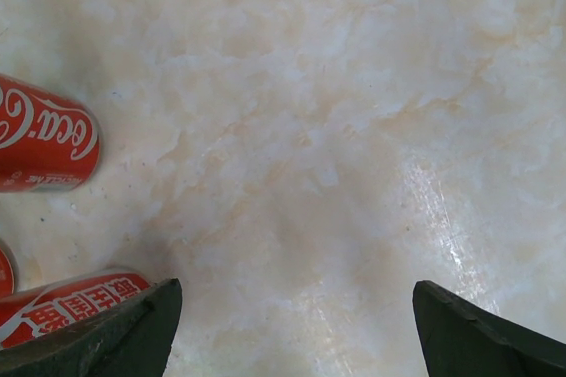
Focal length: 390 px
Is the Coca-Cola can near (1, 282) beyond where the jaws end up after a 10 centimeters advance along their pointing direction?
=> Nope
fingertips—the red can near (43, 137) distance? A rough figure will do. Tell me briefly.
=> 17 centimeters away.
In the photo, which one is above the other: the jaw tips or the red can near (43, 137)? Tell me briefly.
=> The red can near (43, 137) appears above the jaw tips in the photo.
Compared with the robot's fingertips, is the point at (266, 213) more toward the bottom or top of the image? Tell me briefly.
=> The point at (266, 213) is nearer the top of the image than the robot's fingertips.
